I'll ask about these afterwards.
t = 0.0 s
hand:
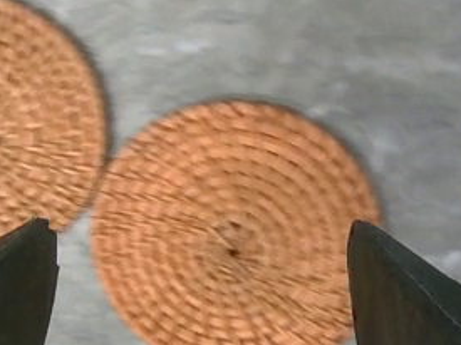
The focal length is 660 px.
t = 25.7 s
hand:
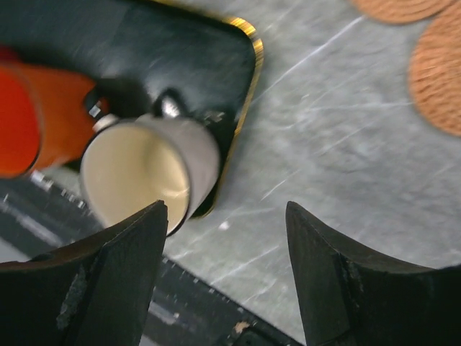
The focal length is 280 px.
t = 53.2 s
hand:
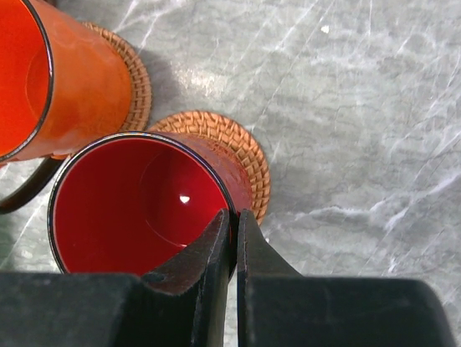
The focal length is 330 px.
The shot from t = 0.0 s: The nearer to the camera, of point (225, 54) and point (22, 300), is point (22, 300).
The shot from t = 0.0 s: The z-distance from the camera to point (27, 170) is 24 cm.
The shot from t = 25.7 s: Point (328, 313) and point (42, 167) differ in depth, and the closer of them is point (328, 313).
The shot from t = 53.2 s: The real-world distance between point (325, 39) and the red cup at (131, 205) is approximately 16 cm.
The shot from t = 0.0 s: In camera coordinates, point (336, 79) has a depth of 22 cm.
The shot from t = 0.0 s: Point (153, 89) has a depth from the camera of 23 cm.
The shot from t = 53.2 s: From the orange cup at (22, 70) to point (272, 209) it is 20 cm.
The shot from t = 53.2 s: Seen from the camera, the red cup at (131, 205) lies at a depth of 20 cm.
